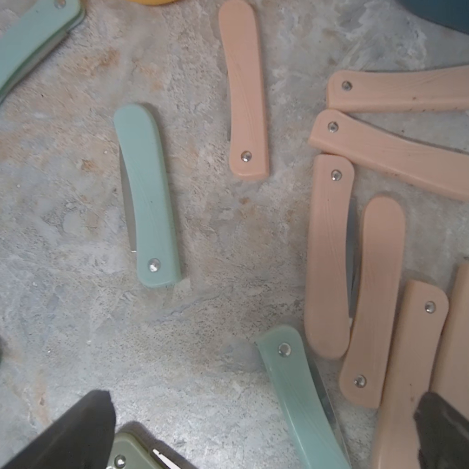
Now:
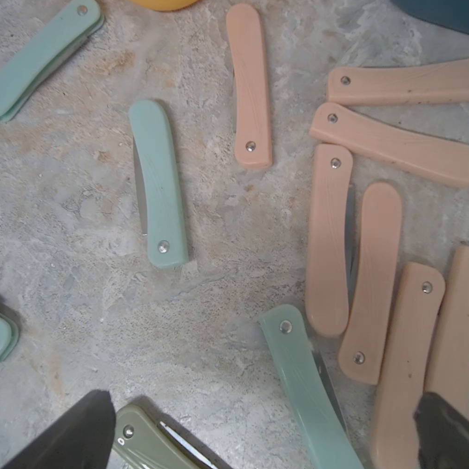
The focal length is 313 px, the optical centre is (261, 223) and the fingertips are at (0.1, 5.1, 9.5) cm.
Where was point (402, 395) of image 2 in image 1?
[404, 417]
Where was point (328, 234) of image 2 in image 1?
[328, 251]
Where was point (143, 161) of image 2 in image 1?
[131, 172]
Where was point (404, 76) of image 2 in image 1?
[408, 82]
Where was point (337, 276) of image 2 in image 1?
[338, 296]
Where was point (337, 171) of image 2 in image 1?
[338, 183]
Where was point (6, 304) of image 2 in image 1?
out of view
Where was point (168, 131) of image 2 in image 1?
[157, 138]
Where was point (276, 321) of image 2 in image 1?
[275, 344]
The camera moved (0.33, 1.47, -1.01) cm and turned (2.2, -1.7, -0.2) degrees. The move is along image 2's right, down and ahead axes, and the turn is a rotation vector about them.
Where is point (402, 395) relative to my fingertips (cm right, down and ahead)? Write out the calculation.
Match in image 1: (404, 417)
Lens distortion: small
With the camera's turn undone = (404, 417) rotated by (-2.2, 1.7, 0.2) degrees = (418, 438)
Shift in y = 438 - 395 = 43 px
Pixels from centre = 438 - 223 = 215 px
Depth = (focal length × move down - pixels from centre × move ahead) / shift = (313 × 1.47 - 215 × (-1.01)) / 43 = (460.11 - (-217.15)) / 43 = 677.26 / 43 = 15.8 cm
Right of the camera ≈ 7.1 cm
Down from the camera ≈ 8.1 cm
Offset = (right, down, depth) - fingertips = (7.1, 8.1, 15.8) - (0.1, 5.1, 9.5) = (7.0, 3.0, 6.3) cm
If I closed now, would that point be between the fingertips? no
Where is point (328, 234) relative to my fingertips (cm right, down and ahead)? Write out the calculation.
Match in image 1: (328, 251)
Lens distortion: small
With the camera's turn undone = (328, 251) rotated by (-2.2, 1.7, 0.2) degrees = (338, 264)
Shift in y = 264 - 234 = 30 px
Pixels from centre = 264 - 223 = 41 px
Depth = (focal length × move down - pixels from centre × move ahead) / shift = (313 × 1.47 - 41 × (-1.01)) / 30 = (460.11 - (-41.41)) / 30 = 501.52 / 30 = 16.7 cm
Right of the camera = (x - centre x) × depth / focal length = (328 - 261) × 16.7 / 313 = 3.6 cm
Down from the camera = (y - centre y) × depth / focal length = (234 - 223) × 16.7 / 313 = 0.6 cm
Offset = (right, down, depth) - fingertips = (3.6, 0.6, 16.7) - (0.1, 5.1, 9.5) = (3.5, -4.5, 7.2) cm
If I closed now, would that point be between the fingertips? no
